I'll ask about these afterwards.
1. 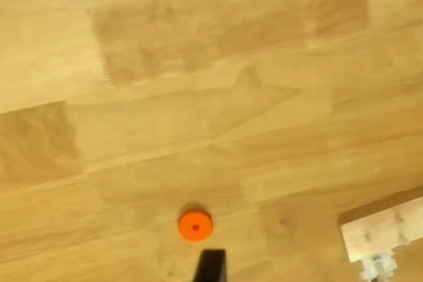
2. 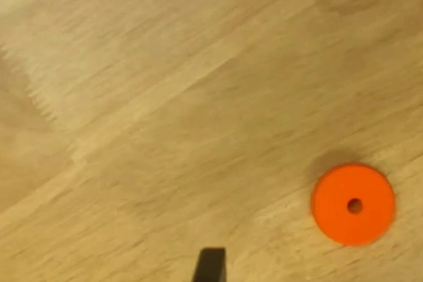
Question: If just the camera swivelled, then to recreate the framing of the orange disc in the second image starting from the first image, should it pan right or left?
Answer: left

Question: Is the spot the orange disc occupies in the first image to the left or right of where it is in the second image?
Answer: left

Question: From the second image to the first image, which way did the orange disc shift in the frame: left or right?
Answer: left

